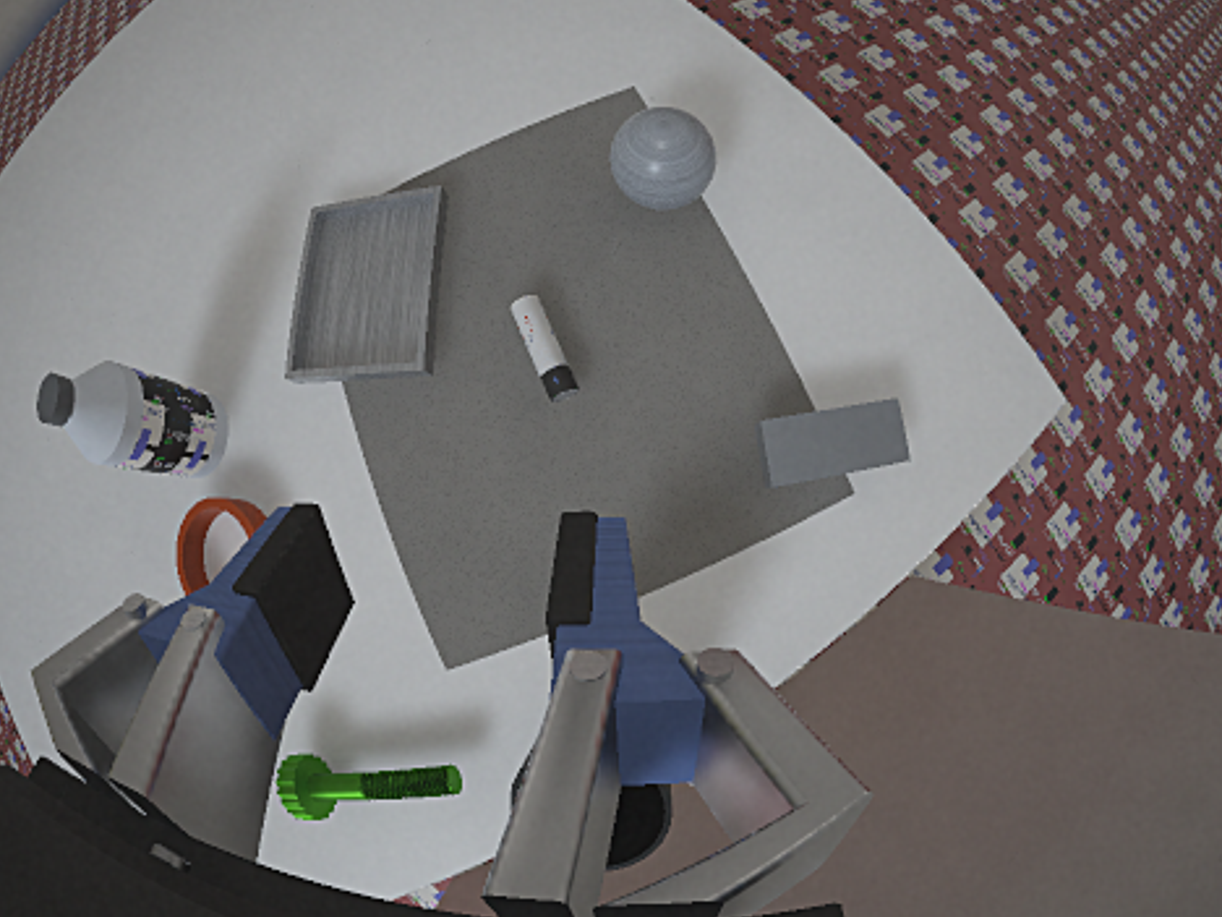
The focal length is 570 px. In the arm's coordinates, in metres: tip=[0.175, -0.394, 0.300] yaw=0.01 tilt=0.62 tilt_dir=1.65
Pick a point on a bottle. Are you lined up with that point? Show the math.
Bottle: at (137, 419)
Going straight down, the gripper lands at: (590, 527)
Offset right in the picture: about -0.276 m
Offset up in the picture: about 0.053 m
Picture right, in the arm's axes = (cos(yaw), sin(yaw)) = (cos(0.01), sin(0.01)) = (1.000, 0.010)
Picture up, in the arm's axes = (-sin(yaw), cos(yaw)) = (-0.010, 1.000)
Move = offset right * picture right + offset up * picture up = -0.276 * (1.000, 0.010) + 0.053 * (-0.010, 1.000) = (-0.277, 0.050) m
Target = tip + move = (0.175, -0.394) + (-0.277, 0.050) = (-0.102, -0.344) m
Length of the move = sqrt((-0.277)^2 + 0.050^2) = 0.281 m
Lined up (within 0.02 m)? 0.281 >= 0.02, so no
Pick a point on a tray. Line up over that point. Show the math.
Tray: at (369, 288)
Going straight down, the gripper lands at: (590, 527)
Offset right in the picture: about -0.154 m
Offset up in the picture: about 0.157 m
Picture right, in the arm's axes = (cos(yaw), sin(yaw)) = (cos(0.01), sin(0.01)) = (1.000, 0.010)
Picture up, in the arm's axes = (-sin(yaw), cos(yaw)) = (-0.010, 1.000)
Move = offset right * picture right + offset up * picture up = -0.154 * (1.000, 0.010) + 0.157 * (-0.010, 1.000) = (-0.156, 0.155) m
Target = tip + move = (0.175, -0.394) + (-0.156, 0.155) = (0.019, -0.239) m
Length of the move = sqrt((-0.156)^2 + 0.155^2) = 0.220 m
Lined up before moving (within 0.02 m)? 0.220 >= 0.02, so no
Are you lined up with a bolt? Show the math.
Bolt: at (317, 787)
Going straight down, the gripper lands at: (590, 527)
Offset right in the picture: about -0.182 m
Offset up in the picture: about -0.181 m
Picture right, in the arm's axes = (cos(yaw), sin(yaw)) = (cos(0.01), sin(0.01)) = (1.000, 0.010)
Picture up, in the arm's axes = (-sin(yaw), cos(yaw)) = (-0.010, 1.000)
Move = offset right * picture right + offset up * picture up = -0.182 * (1.000, 0.010) + (-0.181) * (-0.010, 1.000) = (-0.180, -0.183) m
Target = tip + move = (0.175, -0.394) + (-0.180, -0.183) = (-0.005, -0.577) m
Length of the move = sqrt((-0.180)^2 + (-0.183)^2) = 0.257 m
Lined up (within 0.02 m)? 0.257 >= 0.02, so no
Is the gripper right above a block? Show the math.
Block: at (831, 442)
Going straight down, the gripper lands at: (590, 527)
Offset right in the picture: about 0.139 m
Offset up in the picture: about 0.043 m
Picture right, in the arm's axes = (cos(yaw), sin(yaw)) = (cos(0.01), sin(0.01)) = (1.000, 0.010)
Picture up, in the arm's axes = (-sin(yaw), cos(yaw)) = (-0.010, 1.000)
Move = offset right * picture right + offset up * picture up = 0.139 * (1.000, 0.010) + 0.043 * (-0.010, 1.000) = (0.139, 0.044) m
Target = tip + move = (0.175, -0.394) + (0.139, 0.044) = (0.314, -0.350) m
Length of the move = sqrt(0.139^2 + 0.044^2) = 0.146 m
Lined up (within 0.02 m)? 0.146 >= 0.02, so no
